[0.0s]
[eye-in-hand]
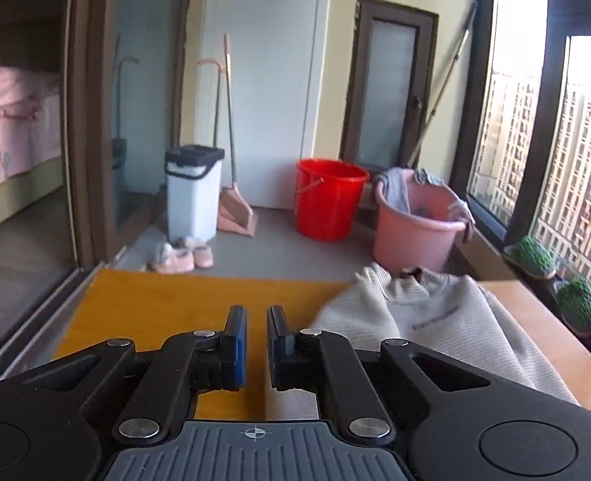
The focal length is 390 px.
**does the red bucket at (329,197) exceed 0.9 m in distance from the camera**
Yes

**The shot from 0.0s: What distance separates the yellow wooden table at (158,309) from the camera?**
0.38 m

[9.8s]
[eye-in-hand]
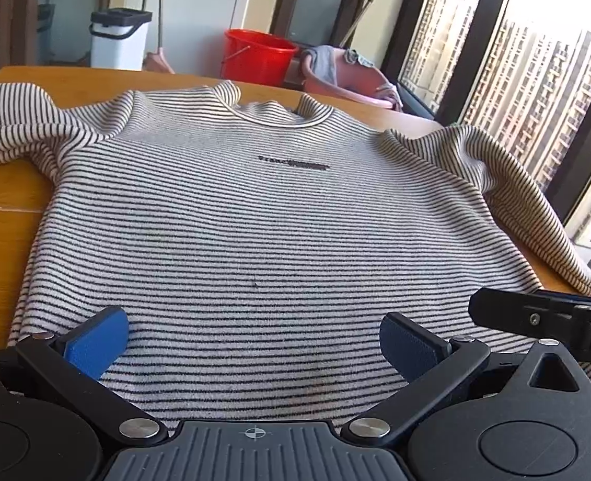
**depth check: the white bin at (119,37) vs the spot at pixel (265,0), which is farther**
The spot at pixel (265,0)

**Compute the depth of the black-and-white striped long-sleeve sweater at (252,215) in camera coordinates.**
0.23 m

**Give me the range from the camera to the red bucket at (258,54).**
1.54 m

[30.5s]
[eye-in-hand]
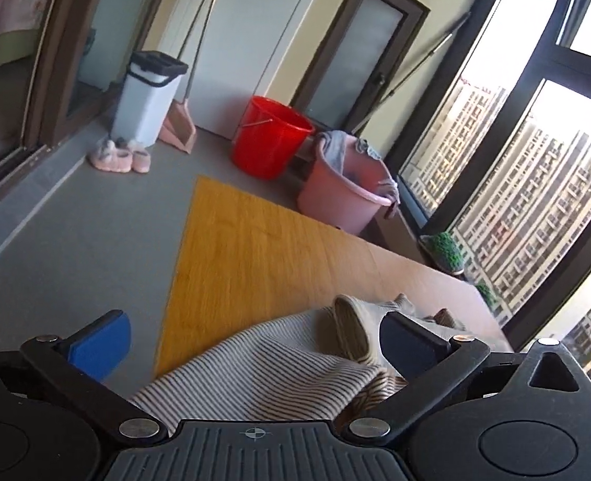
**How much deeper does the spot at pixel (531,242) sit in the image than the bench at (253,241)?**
0.73 m

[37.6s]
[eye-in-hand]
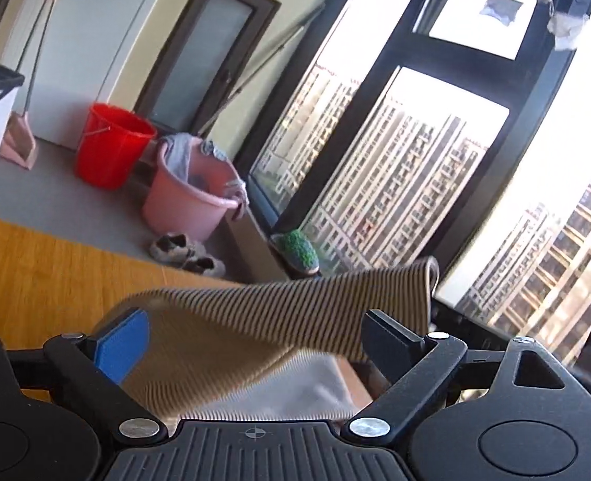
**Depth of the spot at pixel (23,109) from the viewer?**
1.38 m

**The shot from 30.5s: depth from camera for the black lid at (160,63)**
1.36 m

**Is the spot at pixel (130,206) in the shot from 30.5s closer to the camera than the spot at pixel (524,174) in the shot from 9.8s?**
No

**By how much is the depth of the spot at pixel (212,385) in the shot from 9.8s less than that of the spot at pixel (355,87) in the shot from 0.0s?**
1.71 m

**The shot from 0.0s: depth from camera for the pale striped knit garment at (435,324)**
0.37 m

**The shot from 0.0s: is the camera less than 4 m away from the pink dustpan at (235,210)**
Yes

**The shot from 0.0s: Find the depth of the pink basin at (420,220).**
1.46 m

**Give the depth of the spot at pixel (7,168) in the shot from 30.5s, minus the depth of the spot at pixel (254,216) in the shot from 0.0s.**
-1.00 m

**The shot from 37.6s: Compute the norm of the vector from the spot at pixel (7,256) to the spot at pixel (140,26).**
1.68 m

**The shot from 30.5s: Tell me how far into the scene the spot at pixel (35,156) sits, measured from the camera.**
1.06 m

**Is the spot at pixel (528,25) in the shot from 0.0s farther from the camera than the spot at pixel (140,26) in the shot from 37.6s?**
No

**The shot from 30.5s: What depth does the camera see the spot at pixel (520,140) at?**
1.37 m

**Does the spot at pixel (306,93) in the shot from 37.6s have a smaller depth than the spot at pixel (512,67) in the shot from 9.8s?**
No

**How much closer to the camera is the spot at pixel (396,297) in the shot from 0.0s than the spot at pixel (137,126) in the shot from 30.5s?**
1.00 m

